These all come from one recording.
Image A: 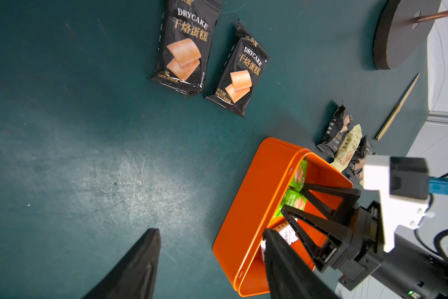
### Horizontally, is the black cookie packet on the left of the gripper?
no

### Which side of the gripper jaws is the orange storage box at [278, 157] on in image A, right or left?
right

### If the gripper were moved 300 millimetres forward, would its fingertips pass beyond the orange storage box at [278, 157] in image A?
yes

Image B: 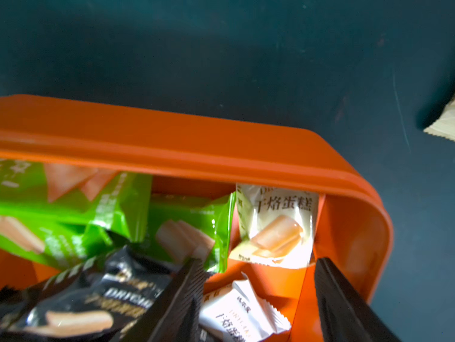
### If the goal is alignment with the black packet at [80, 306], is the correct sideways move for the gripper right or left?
left

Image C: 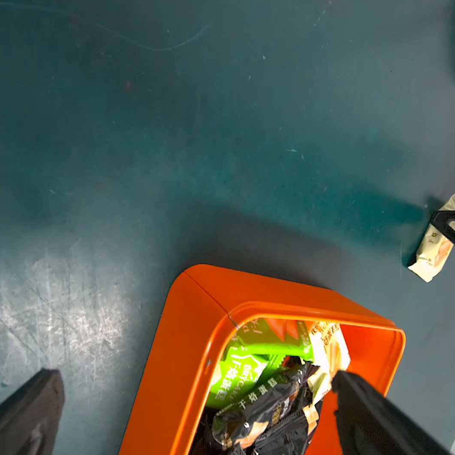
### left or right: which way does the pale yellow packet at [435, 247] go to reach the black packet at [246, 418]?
left

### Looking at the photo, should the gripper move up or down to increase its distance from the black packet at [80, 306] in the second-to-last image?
up

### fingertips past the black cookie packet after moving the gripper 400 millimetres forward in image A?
yes

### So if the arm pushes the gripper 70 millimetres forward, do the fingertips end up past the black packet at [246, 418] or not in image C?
yes

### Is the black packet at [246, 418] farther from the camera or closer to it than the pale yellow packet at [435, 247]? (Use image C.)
closer

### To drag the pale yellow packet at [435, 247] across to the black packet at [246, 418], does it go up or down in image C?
down

